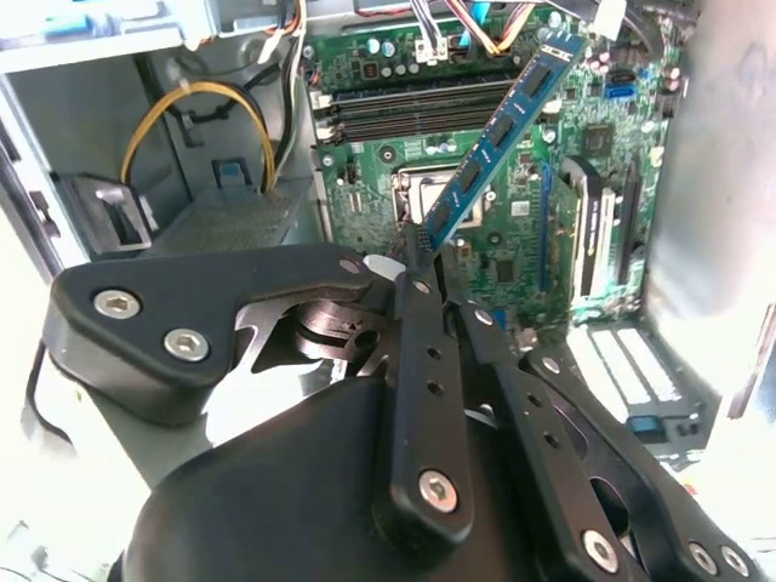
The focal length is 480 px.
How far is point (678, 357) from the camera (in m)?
0.35
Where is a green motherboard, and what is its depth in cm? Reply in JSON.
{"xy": [400, 120], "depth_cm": 32.6}
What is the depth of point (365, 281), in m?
0.12
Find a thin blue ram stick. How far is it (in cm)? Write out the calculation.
Pixel: (561, 49)
Edge pixels: (429, 236), (572, 34)
Size in pixels = √((572 − 429)² + (236 − 34)²) = 247 px
Actual size ≈ 7.5 cm
Distance = focal length × actual size / size in pixels = 480 × 7.5 / 247 = 14.6 cm
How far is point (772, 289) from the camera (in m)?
0.22
